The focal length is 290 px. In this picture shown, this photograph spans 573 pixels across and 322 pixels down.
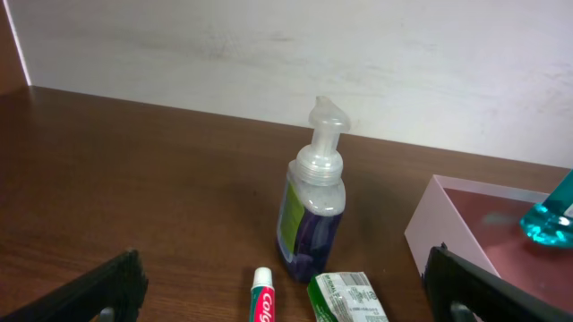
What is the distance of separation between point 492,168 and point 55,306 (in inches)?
27.81

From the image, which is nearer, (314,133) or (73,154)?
(314,133)

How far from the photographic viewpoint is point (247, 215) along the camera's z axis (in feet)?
1.20

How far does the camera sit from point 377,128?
0.62 m

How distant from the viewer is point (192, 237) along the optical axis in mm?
319

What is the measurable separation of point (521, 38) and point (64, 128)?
820mm

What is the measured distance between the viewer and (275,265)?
30.4 cm

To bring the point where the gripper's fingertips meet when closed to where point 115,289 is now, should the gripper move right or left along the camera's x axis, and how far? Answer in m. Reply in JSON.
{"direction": "left", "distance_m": 0.046}

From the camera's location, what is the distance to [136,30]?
1.811 ft

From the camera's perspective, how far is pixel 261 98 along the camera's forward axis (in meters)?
0.61

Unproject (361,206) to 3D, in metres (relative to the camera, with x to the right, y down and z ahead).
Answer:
(0.105, 0.063, 0.416)

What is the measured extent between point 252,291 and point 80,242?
186 millimetres

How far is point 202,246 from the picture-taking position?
312mm

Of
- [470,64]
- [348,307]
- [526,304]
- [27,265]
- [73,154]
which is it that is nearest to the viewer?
[526,304]

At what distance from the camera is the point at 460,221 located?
0.855 feet

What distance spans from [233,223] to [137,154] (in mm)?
213

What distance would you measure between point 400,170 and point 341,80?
0.21m

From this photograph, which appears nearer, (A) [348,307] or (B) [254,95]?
(A) [348,307]

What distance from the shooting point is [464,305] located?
0.246 feet

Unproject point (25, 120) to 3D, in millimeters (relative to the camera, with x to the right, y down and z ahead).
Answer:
(-445, -71, 489)

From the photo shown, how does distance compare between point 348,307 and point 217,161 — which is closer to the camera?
point 348,307

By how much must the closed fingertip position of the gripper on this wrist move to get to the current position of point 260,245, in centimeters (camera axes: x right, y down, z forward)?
(-2.9, 6.0, 22.9)

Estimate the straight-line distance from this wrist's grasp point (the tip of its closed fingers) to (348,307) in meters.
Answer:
0.17

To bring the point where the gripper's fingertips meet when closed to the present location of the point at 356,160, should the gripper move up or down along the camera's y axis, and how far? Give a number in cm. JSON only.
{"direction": "up", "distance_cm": 3.6}

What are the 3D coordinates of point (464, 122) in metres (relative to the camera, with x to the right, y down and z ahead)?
(0.372, -0.084, 0.608)

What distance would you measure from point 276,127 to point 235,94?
0.11 meters

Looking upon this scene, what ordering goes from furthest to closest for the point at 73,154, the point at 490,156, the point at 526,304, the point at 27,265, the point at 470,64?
1. the point at 490,156
2. the point at 470,64
3. the point at 73,154
4. the point at 27,265
5. the point at 526,304
